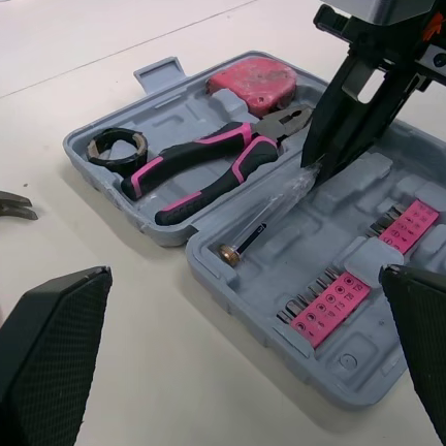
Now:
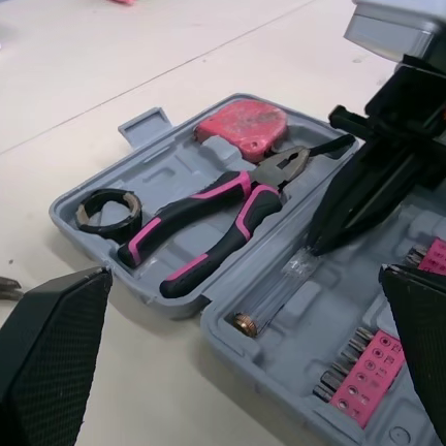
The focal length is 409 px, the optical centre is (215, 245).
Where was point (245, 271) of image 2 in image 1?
[233, 209]
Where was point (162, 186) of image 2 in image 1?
[169, 130]
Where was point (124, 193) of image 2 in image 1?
[133, 133]
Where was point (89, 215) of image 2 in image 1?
[99, 151]
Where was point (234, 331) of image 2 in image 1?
[215, 258]
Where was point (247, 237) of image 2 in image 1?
[240, 181]
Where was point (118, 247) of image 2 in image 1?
[122, 179]
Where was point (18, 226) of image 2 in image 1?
[34, 155]
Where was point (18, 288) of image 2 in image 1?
[29, 206]
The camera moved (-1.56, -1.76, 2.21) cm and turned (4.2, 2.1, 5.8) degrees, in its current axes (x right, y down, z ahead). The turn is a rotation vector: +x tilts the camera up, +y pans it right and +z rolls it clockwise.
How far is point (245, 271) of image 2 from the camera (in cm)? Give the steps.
In image 1: (233, 209)
Lens distortion: small
Corrected for the turn = (233, 209) rotated by (-4.2, -2.1, -5.8) degrees = (216, 238)
Parallax in y = 238 - 271 = -33 px
Pixels from centre = 238 - 245 = -7 px
Depth = (focal length × move down - pixels from centre × move ahead) / parallax = (409 × (-1.76) - (-7) × 2.21) / (-33) = (-719.84 - (-15.47)) / (-33) = -704.37 / (-33) = 21.3 cm
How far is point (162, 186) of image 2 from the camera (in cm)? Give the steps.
In image 1: (169, 130)
Lens distortion: small
Corrected for the turn = (169, 130) rotated by (-4.2, -2.1, -5.8) degrees = (145, 167)
Parallax in y = 167 - 186 = -19 px
Pixels from centre = 167 - 245 = -78 px
Depth = (focal length × move down - pixels from centre × move ahead) / parallax = (409 × (-1.76) - (-78) × 2.21) / (-19) = (-719.84 - (-172.38)) / (-19) = -547.46 / (-19) = 28.8 cm
